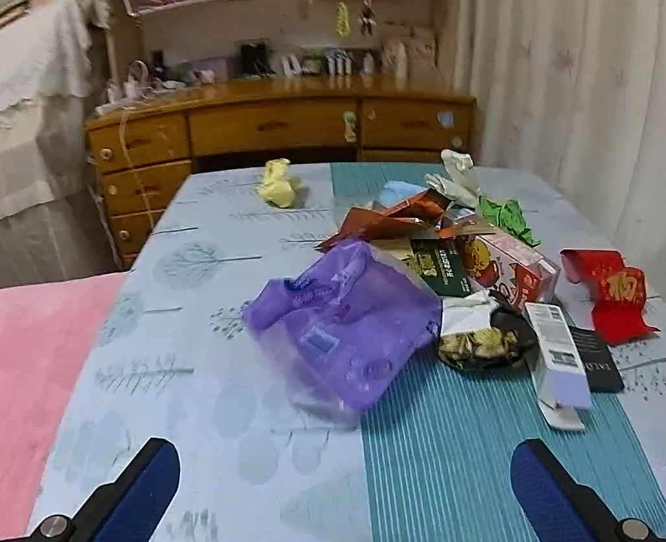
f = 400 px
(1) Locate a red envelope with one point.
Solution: [612, 294]
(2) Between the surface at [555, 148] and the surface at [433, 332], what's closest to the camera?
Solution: The surface at [433, 332]
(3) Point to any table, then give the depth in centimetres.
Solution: [239, 448], 24.4 centimeters
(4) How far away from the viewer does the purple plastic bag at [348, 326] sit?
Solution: 29.9 centimeters
